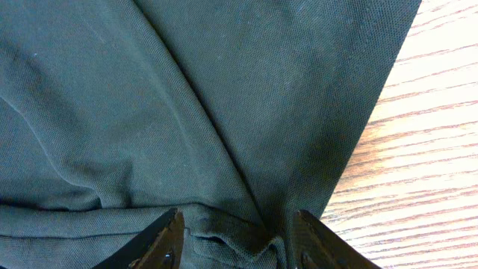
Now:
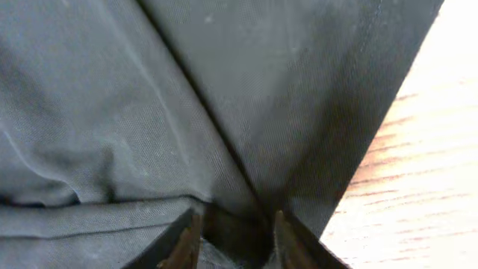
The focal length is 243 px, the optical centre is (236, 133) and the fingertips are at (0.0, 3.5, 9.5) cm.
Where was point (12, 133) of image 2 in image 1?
[47, 146]
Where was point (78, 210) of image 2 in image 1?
[101, 213]
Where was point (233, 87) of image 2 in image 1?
[237, 111]
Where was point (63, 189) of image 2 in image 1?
[87, 195]
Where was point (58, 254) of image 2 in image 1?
[80, 252]
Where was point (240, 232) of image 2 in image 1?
[241, 233]
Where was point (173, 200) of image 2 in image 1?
[184, 206]
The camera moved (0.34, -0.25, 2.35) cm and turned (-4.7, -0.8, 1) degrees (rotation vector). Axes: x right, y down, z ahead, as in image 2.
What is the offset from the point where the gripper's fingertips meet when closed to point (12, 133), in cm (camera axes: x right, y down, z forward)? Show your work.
Same point in image 1: (47, 146)
Lens distortion: small
Without the rotation = (47, 146) rotated by (4.7, 0.8, -1) degrees = (53, 129)
Shift in x = 53 − 12 = 41 px
Pixels from centre = 53 − 236 = -183 px
Depth = (focal length × move right − pixels from centre × move ahead) / shift = (243 × 0.34 − (-183) × 2.35) / 41 = (82.62 − (-430.05)) / 41 = 512.67 / 41 = 12.5 cm
Right of the camera ≈ -11.7 cm
Down from the camera ≈ 0.0 cm
Offset = (right, down, depth) − fingertips = (-11.7, 0.0, 12.5) − (0.0, 3.5, 9.5) = (-11.7, -3.5, 3.0) cm
Between the fingers? no
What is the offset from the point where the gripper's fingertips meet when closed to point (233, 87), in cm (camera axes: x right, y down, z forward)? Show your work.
Same point in image 1: (237, 111)
Lens distortion: small
Without the rotation = (237, 111) rotated by (4.7, 0.8, -1) degrees = (240, 91)
Shift in x = 240 − 233 = 7 px, too small to triangulate
Depth ≈ 10.8 cm
Right of the camera = (x − centre x) × depth / focal length = (233 − 236) × 10.8 / 243 = -0.1 cm
Down from the camera = (y − centre y) × depth / focal length = (87 − 133) × 10.8 / 243 = -2.0 cm
Offset = (right, down, depth) − fingertips = (-0.1, -2.0, 10.8) − (0.0, 3.5, 9.5) = (-0.1, -5.5, 1.3) cm
Between the fingers? no
